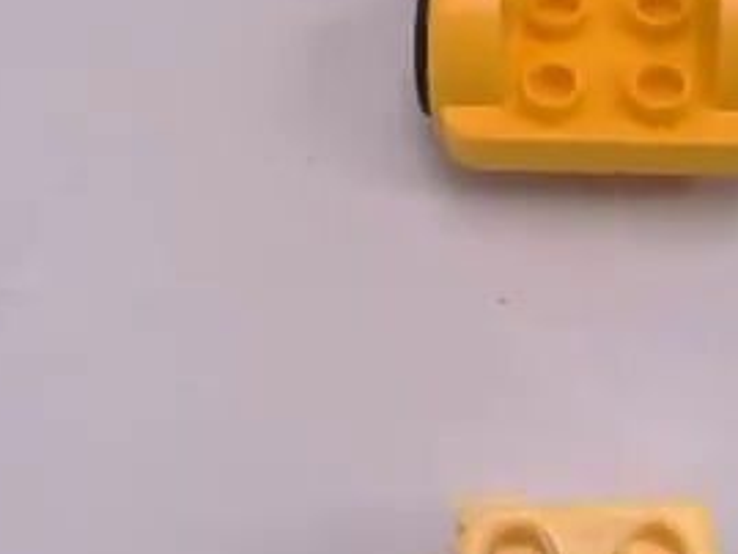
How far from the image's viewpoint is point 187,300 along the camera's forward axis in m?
0.182

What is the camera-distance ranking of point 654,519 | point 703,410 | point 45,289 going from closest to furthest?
point 654,519 < point 703,410 < point 45,289

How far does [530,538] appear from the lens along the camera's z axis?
0.451 ft

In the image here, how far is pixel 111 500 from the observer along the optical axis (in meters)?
0.168

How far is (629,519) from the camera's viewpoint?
0.135 m

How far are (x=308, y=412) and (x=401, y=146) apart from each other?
0.051 meters

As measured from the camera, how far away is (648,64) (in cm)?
16.0

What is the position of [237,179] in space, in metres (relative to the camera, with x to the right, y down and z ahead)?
(-0.024, -0.018, 0.192)

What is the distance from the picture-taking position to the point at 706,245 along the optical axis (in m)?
0.172

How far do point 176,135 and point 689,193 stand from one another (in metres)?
0.092

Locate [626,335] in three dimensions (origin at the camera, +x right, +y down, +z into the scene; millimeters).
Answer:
(40, 9, 167)

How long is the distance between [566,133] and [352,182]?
42 mm

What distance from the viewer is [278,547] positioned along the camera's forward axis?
0.161 m

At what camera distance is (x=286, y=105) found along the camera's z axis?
0.647 ft

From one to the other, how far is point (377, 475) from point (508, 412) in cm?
2.2

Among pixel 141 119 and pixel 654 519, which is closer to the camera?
pixel 654 519

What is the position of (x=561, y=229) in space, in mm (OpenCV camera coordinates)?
(32, -8, 177)

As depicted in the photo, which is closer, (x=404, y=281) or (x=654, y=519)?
(x=654, y=519)

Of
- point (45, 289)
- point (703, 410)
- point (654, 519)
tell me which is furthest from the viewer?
point (45, 289)

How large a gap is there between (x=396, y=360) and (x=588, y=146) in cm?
4.5

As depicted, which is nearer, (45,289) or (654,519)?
(654,519)

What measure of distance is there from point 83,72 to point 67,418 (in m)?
0.071

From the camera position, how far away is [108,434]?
0.173m
